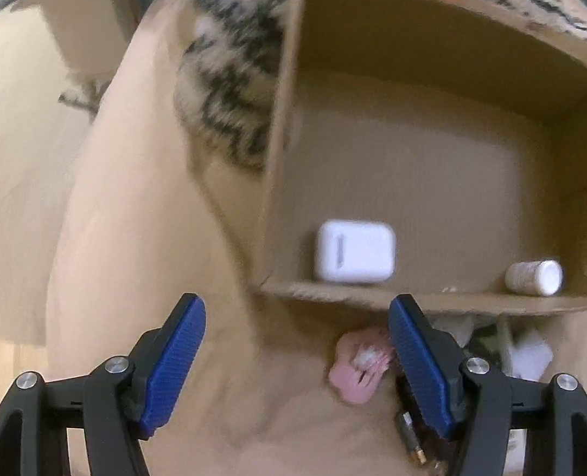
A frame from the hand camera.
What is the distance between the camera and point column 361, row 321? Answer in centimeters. 22.2 cm.
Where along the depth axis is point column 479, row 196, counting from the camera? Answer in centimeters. 25.0 cm.
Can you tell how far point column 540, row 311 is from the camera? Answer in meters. 0.149 m.
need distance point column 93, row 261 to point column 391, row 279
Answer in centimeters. 22.5 cm.
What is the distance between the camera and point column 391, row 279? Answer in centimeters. 23.6 cm.
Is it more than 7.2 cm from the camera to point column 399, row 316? Yes.
